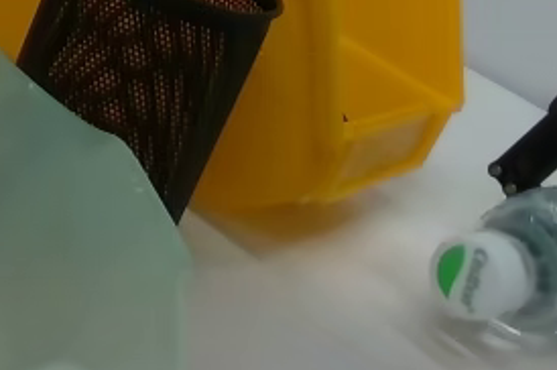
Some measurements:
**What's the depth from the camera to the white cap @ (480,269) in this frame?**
474 mm.

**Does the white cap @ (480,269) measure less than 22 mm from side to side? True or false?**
False.

